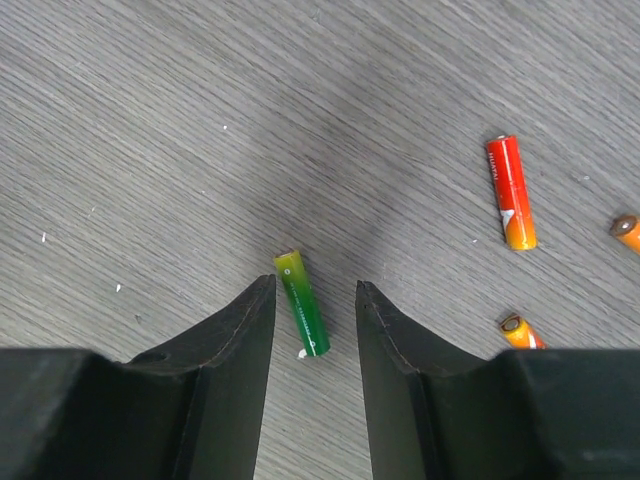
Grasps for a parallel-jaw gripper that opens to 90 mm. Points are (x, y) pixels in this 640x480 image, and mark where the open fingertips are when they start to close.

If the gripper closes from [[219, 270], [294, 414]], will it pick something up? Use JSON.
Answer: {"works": false, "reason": "misses"}

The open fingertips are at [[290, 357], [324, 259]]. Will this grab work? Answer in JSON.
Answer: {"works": false, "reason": "slips"}

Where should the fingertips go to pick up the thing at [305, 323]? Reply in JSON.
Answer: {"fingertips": [[265, 312], [342, 288]]}

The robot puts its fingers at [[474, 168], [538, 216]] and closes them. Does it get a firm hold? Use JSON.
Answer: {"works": false, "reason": "slips"}

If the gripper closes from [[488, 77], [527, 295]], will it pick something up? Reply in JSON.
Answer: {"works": true}

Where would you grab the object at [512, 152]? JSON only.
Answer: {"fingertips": [[465, 205], [547, 181]]}

